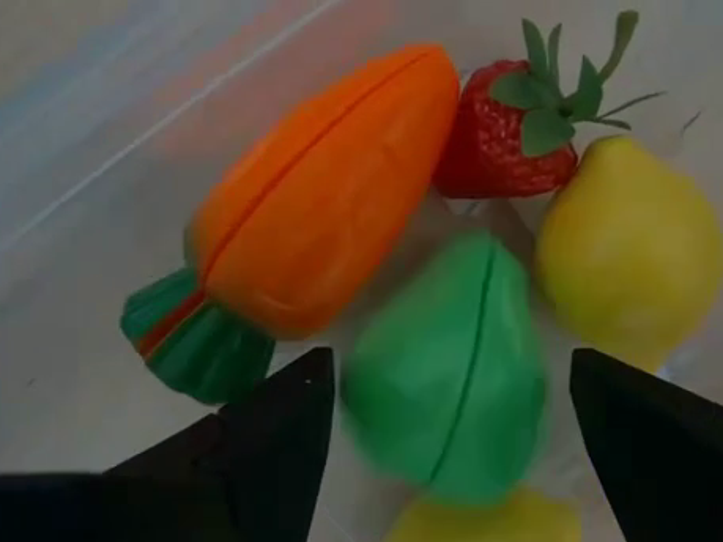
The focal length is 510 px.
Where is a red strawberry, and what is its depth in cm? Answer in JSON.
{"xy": [507, 133], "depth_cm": 10.9}
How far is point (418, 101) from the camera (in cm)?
10.3
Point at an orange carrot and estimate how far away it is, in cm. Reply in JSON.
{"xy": [318, 196], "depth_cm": 9.9}
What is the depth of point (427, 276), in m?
0.113
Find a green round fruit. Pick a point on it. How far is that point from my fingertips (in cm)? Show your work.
Where the fingertips would meet: at (455, 378), depth ≈ 11.0 cm
Green round fruit: at (444, 386), depth ≈ 10.0 cm
Ahead = object depth − fingertip depth = 10.0 − 11.0 = -1.0 cm
Right of the fingertips ≈ -0.3 cm
Down from the fingertips ≈ 0.0 cm
Total distance = √(ahead² + right² + down²) = √((-1.0)² + (-0.3)² + 0.0²) = 1.0 cm
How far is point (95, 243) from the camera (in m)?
0.130
